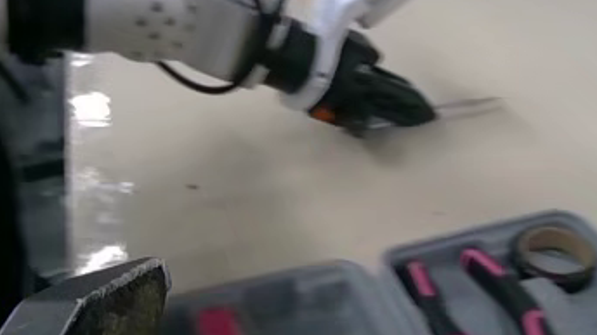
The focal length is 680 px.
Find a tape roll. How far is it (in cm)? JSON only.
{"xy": [533, 242], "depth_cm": 35.8}
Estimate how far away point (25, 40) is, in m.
0.347
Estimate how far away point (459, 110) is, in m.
0.527
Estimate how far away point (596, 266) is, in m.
0.340
